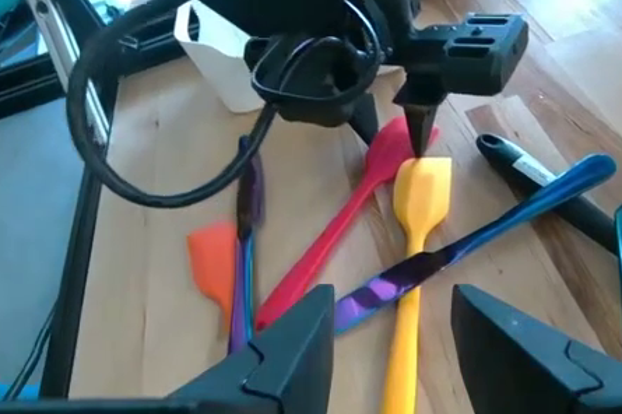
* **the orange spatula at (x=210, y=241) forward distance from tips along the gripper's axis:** 20.8 centimeters
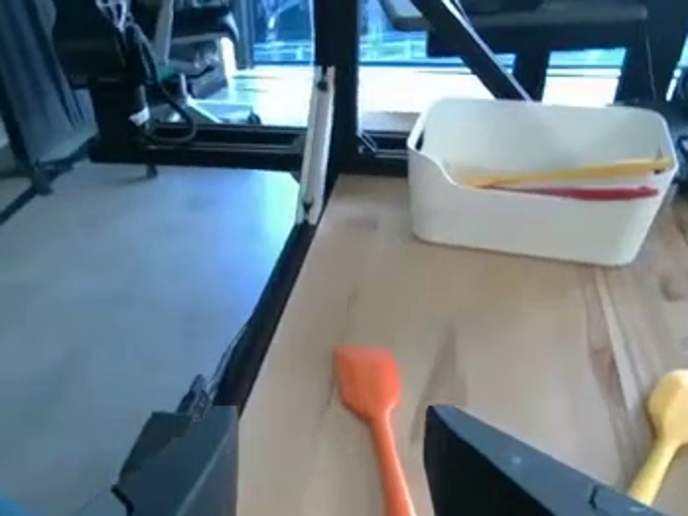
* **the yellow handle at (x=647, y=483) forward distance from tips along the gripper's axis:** 18.1 centimeters
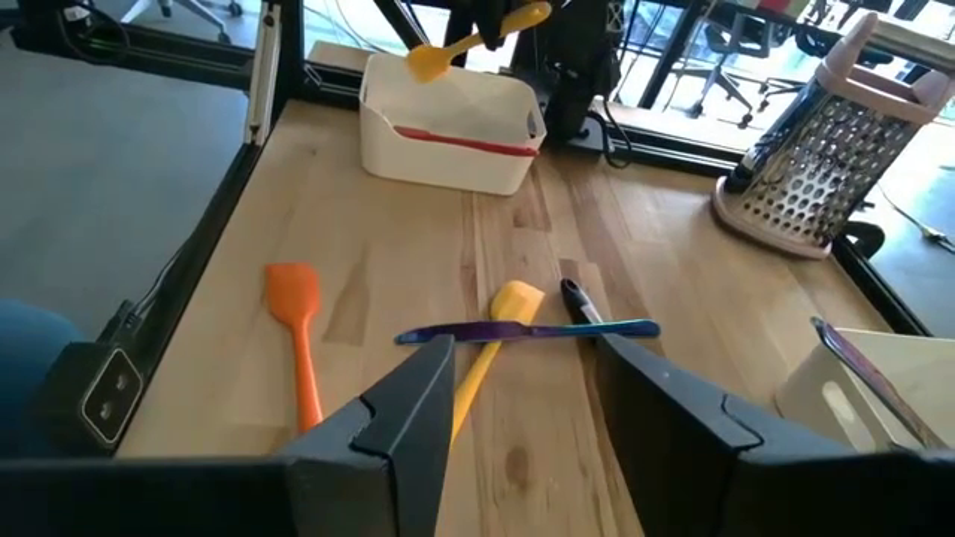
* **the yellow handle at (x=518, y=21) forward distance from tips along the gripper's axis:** 39.9 centimeters
